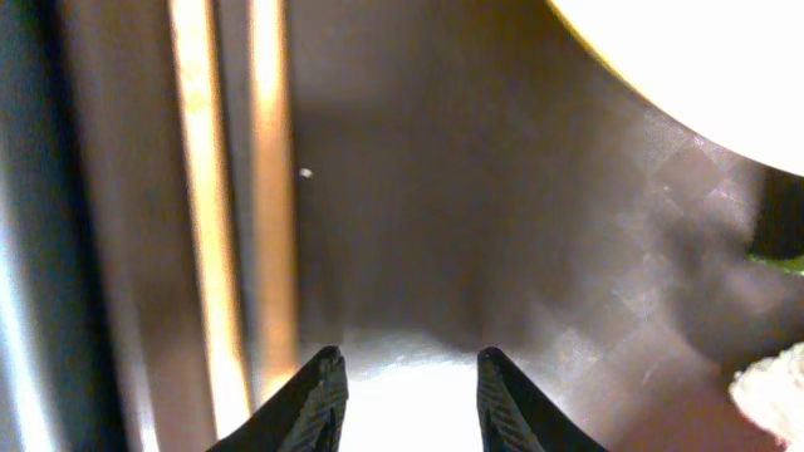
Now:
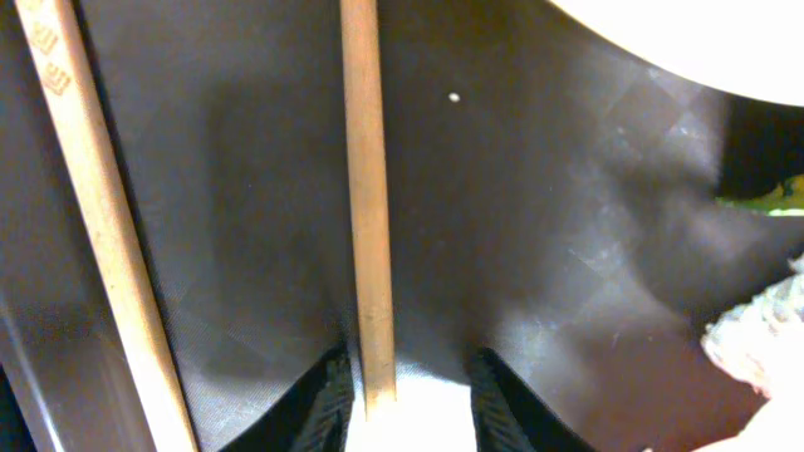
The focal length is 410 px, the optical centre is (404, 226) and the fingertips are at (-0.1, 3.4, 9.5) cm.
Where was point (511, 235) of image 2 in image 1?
[561, 271]
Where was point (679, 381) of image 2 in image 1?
[705, 423]
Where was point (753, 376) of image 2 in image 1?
[777, 425]
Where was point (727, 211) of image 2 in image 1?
[760, 268]
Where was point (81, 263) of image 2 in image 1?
[183, 249]
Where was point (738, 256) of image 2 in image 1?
[767, 312]
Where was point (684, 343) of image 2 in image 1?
[712, 387]
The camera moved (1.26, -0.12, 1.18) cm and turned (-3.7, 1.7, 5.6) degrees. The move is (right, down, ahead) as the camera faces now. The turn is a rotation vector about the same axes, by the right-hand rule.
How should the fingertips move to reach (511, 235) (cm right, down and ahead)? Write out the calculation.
Match in image 1: (561, 271)
Lens distortion: small
Corrected for the turn = (561, 271) rotated by (3.7, -1.7, -5.6) degrees = (549, 229)
Disparity in x = 549 - 511 = 38 px
Pixels from centre = 549 - 404 = 145 px
Depth = (focal length * move right - pixels from centre * move ahead) / disparity = (410 * 1.26 - 145 * 1.18) / 38 = (516.6 - 171.1) / 38 = 345.5 / 38 = 9.1 cm
Right of the camera = (x - centre x) * depth / focal length = (511 - 404) * 9.1 / 410 = 2.4 cm
Down from the camera = (y - centre y) * depth / focal length = (235 - 226) * 9.1 / 410 = 0.2 cm
From the fingertips = (right, down, depth) - fingertips = (2.4, 0.2, 9.1) - (-0.1, 3.4, 9.5) = (2.5, -3.2, -0.4) cm
Between the fingers? no
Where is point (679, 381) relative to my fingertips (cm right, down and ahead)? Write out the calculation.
Match in image 1: (705, 423)
Lens distortion: small
Corrected for the turn = (705, 423) rotated by (3.7, -1.7, -5.6) degrees = (695, 360)
Disparity in y = 360 - 381 = -21 px
Pixels from centre = 360 - 226 = 134 px
Depth = (focal length * move down - pixels from centre * move ahead) / disparity = (410 * (-0.12) - 134 * 1.18) / (-21) = (-49.2 - 158.12) / (-21) = -207.32 / (-21) = 9.9 cm
Right of the camera = (x - centre x) * depth / focal length = (679 - 404) * 9.9 / 410 = 6.6 cm
Down from the camera = (y - centre y) * depth / focal length = (381 - 226) * 9.9 / 410 = 3.7 cm
From the fingertips = (right, down, depth) - fingertips = (6.6, 3.7, 9.9) - (-0.1, 3.4, 9.5) = (6.7, 0.3, 0.4) cm
Between the fingers? no
